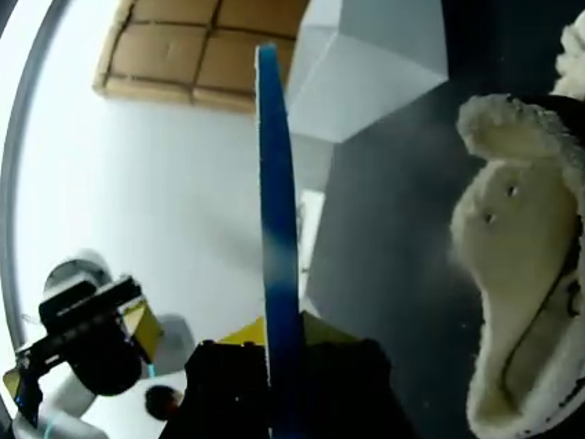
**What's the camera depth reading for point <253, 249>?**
1.51 m

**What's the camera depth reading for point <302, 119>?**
0.53 m

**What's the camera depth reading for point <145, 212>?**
1.40 m

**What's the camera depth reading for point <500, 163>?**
0.10 m

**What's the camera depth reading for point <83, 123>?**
1.28 m

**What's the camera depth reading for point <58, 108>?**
1.23 m

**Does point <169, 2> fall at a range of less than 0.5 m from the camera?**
No

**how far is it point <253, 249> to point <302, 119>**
1.07 m

